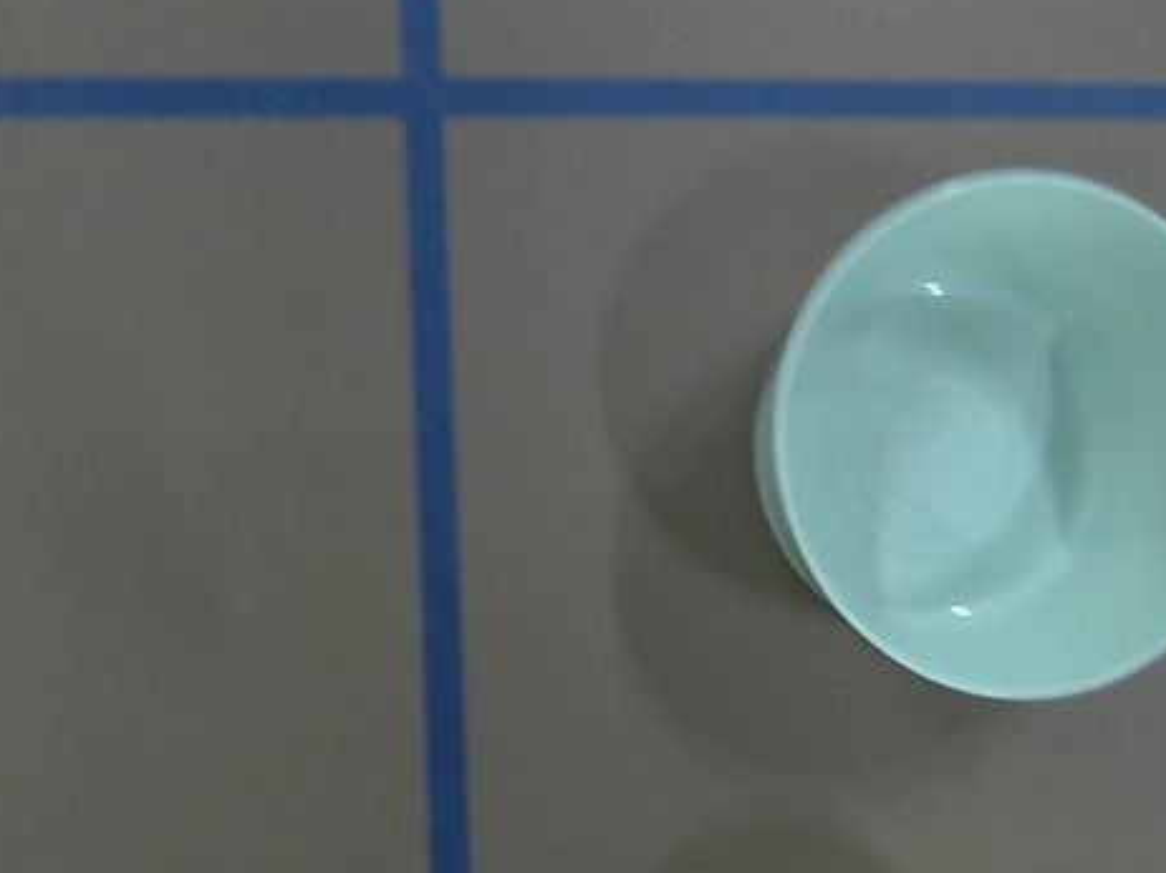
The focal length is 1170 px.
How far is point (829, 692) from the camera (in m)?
0.306
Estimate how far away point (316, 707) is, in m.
0.287
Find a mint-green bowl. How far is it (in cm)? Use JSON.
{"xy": [1015, 427], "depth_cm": 31.0}
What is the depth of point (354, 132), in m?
0.288
